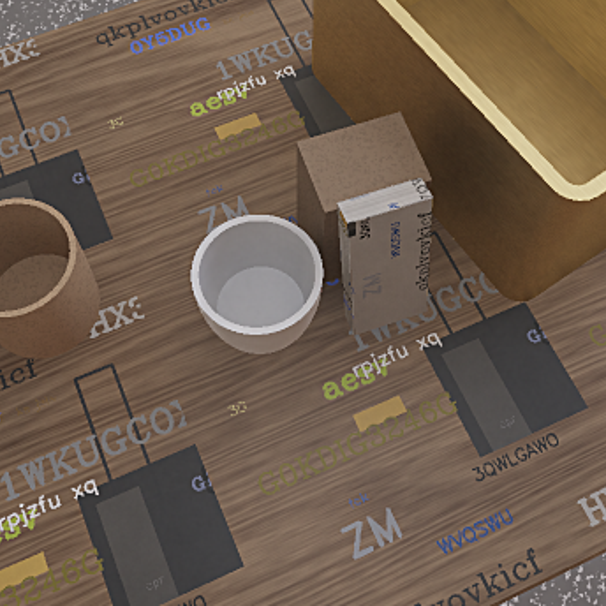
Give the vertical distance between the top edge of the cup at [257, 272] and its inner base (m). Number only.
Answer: 0.053
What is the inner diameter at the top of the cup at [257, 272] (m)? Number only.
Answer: 0.070
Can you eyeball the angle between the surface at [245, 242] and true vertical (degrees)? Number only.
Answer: 6
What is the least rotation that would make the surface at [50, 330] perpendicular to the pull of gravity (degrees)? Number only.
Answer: 89
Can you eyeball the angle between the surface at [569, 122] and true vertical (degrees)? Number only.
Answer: 90
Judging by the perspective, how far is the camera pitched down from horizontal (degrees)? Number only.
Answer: 68
